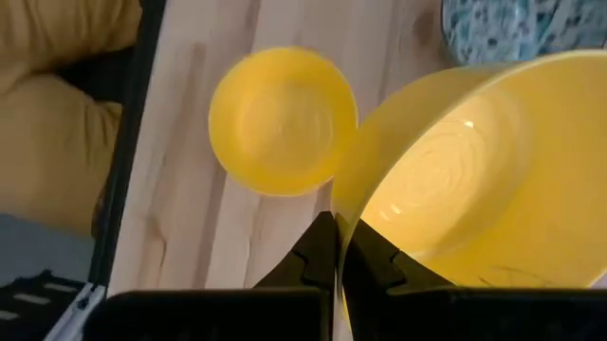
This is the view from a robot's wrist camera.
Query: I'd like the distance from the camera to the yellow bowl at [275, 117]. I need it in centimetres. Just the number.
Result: 28.8
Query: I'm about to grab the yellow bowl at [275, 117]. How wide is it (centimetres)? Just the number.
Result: 11.9
